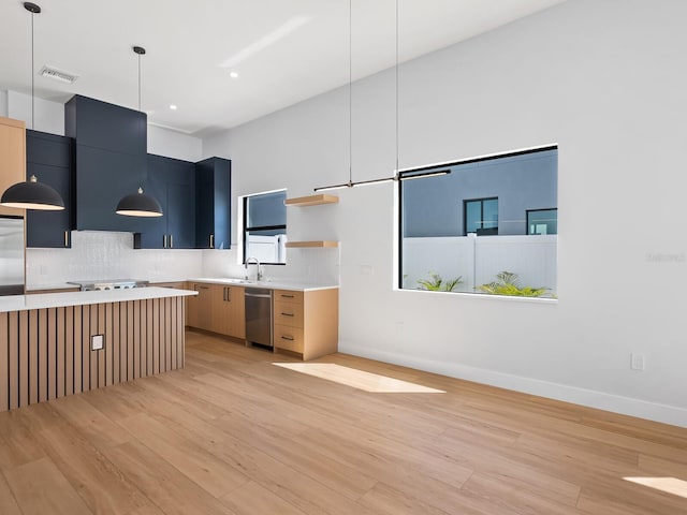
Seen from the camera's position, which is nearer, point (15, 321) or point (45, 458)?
point (45, 458)

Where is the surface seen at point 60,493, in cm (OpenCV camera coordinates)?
(-152, 126, 211)

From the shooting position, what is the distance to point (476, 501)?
6.78ft

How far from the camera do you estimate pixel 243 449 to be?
2605mm

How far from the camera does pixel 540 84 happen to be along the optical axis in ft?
11.6

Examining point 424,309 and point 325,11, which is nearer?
point 325,11

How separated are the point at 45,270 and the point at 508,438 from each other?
6.04 meters

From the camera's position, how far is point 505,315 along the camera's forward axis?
3766 millimetres

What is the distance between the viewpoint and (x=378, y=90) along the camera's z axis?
15.4 ft

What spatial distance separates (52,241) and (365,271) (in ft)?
13.6

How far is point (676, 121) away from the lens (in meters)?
2.94

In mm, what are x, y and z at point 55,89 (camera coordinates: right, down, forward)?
(-3733, -2176, 5094)

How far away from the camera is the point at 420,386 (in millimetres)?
3816

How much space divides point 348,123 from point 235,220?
105 inches

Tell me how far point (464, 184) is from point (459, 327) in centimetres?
159

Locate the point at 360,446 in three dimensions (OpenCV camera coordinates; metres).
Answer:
(0.11, 1.27, 2.64)

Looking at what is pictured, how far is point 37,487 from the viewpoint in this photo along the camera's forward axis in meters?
2.15

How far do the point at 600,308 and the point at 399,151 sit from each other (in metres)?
2.53

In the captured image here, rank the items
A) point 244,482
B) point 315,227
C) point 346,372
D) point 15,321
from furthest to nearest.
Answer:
point 315,227, point 346,372, point 15,321, point 244,482

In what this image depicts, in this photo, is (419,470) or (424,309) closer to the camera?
(419,470)

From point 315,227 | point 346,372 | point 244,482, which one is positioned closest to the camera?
point 244,482

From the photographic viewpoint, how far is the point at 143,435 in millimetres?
2783

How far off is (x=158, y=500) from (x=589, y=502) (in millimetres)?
2256
